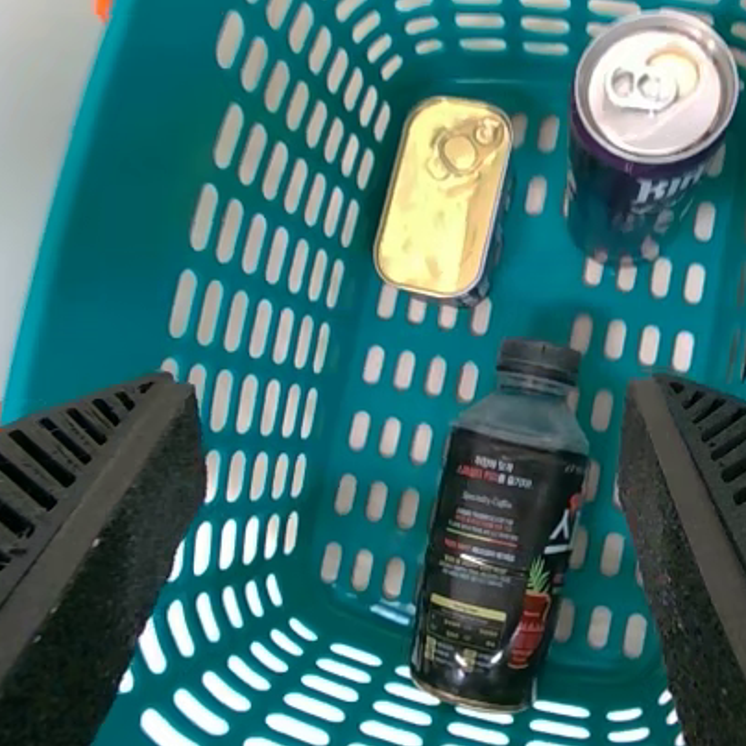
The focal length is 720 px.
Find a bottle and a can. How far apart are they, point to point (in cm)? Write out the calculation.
Bottle: pixel (516, 458), depth ≈ 31.4 cm
Can: pixel (654, 95), depth ≈ 24.4 cm
Difference in the image plane ≈ 14.2 cm
Depth difference = 31.4 − 24.4 = 7.0 cm
Total distance = √(difference in the image plane² + depth difference²) = √(14.2² + 7.0²) = 15.8 cm
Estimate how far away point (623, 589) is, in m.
0.364
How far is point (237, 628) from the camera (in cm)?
32.1
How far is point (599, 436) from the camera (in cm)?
37.7
